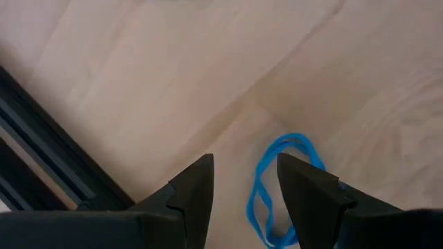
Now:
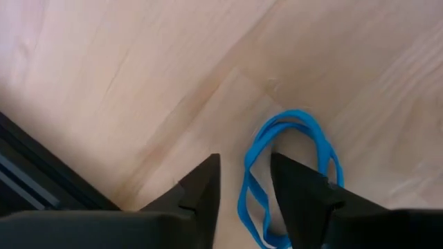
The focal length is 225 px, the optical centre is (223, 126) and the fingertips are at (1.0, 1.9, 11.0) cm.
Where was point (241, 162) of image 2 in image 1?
[253, 172]
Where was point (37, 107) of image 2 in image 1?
[85, 120]
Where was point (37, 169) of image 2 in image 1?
[79, 168]
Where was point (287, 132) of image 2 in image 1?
[290, 150]
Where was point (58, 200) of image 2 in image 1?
[94, 194]
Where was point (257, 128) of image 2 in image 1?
[267, 146]
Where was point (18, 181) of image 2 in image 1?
[62, 176]
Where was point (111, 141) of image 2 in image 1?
[143, 152]
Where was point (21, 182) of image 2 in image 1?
[64, 178]
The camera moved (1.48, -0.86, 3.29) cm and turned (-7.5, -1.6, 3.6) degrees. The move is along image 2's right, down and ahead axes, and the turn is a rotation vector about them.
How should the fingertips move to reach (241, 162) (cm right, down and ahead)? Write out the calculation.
In image 1: (253, 172)
Lens distortion: small
Without the rotation = (253, 172) rotated by (7.5, 1.6, -3.6) degrees = (261, 140)
Shift in y = 140 - 162 = -22 px
Pixels from centre = 140 - 126 = 14 px
Depth = (focal length · move down - pixels from centre · move ahead) / shift = (225 · (-0.86) - 14 · 3.29) / (-22) = (-193.5 - 46.06) / (-22) = -239.56 / (-22) = 10.9 cm
Right of the camera = (x - centre x) · depth / focal length = (241 - 223) · 10.9 / 225 = 0.9 cm
Down from the camera = (y - centre y) · depth / focal length = (162 - 126) · 10.9 / 225 = 1.7 cm
Offset = (right, down, depth) - fingertips = (0.9, 1.7, 10.9) - (1.0, 1.9, 11.0) = (-0.1, -0.2, -0.1) cm
Between the fingers? yes
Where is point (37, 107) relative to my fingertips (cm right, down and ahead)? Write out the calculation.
In image 1: (85, 120)
Lens distortion: small
Without the rotation = (85, 120) rotated by (7.5, 1.6, -3.6) degrees = (91, 99)
Shift in x = 91 - 37 = 54 px
Pixels from centre = 91 - 223 = -132 px
Depth = (focal length · move right - pixels from centre · move ahead) / shift = (225 · 1.48 - (-132) · 3.29) / 54 = (333 - (-434.28)) / 54 = 767.28 / 54 = 14.2 cm
Right of the camera ≈ -11.9 cm
Down from the camera ≈ -1.2 cm
Offset = (right, down, depth) - fingertips = (-11.9, -1.2, 14.2) - (1.0, 1.9, 11.0) = (-12.9, -3.1, 3.2) cm
Between the fingers? no
